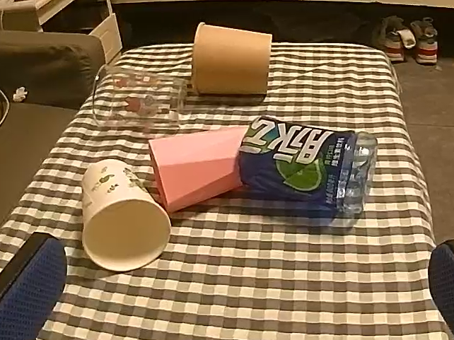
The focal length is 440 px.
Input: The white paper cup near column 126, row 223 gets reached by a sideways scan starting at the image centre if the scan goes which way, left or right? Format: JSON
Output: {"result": "left"}
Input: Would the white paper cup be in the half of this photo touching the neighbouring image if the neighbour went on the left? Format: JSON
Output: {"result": "yes"}
